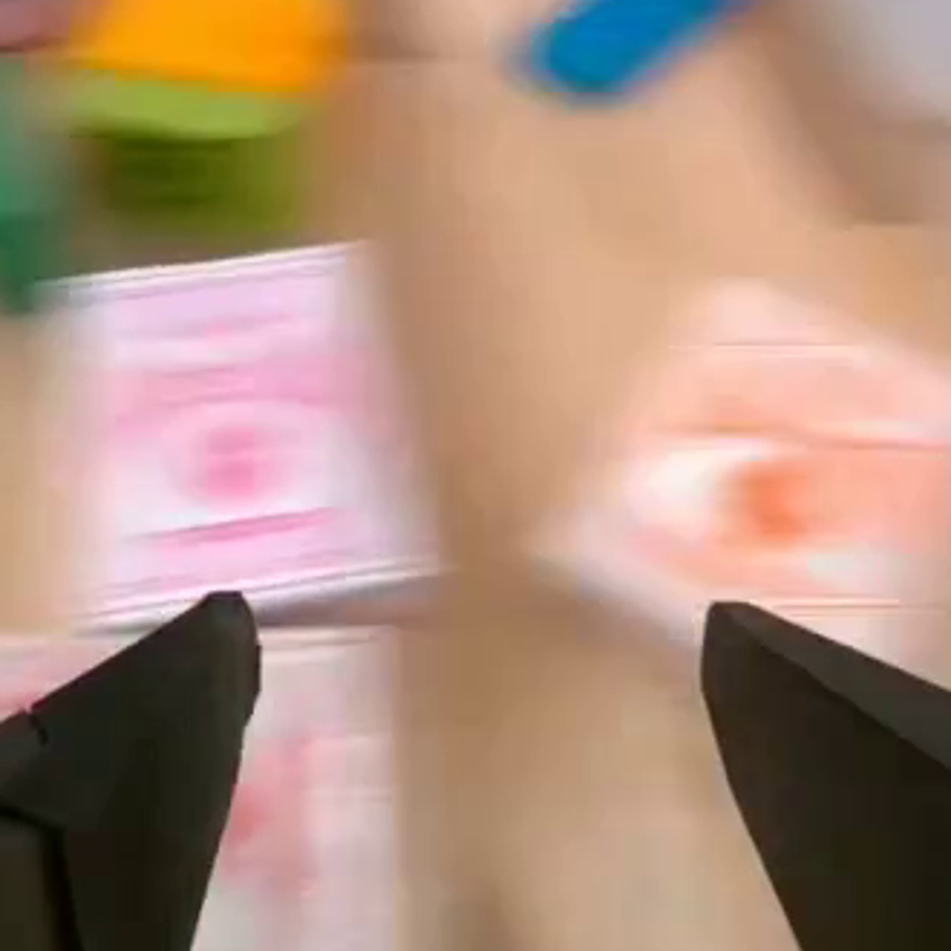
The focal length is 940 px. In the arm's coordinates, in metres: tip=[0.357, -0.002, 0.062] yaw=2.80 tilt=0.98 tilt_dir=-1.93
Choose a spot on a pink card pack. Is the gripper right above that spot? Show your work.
Pink card pack: pixel (234, 427)
Where the gripper would land: (438, 820)
Error right in the image ≈ -0.042 m
Error up in the image ≈ 0.073 m
Image right, in the arm's axes = (cos(yaw), sin(yaw)) = (cos(2.80), sin(2.80)) = (-0.942, 0.335)
Image up, in the arm's axes = (-sin(yaw), cos(yaw)) = (-0.335, -0.942)
Move = error right × image right + error up × image up = -0.042 × (-0.942, 0.335) + 0.073 × (-0.335, -0.942) = (0.015, -0.083) m
Target = tip + move = (0.357, -0.002) + (0.015, -0.083) = (0.372, -0.085) m
Length of the move = √(0.015² + (-0.083)²) = 0.084 m
Lined up (within 0.02 m)? 0.084 ≥ 0.02, so no
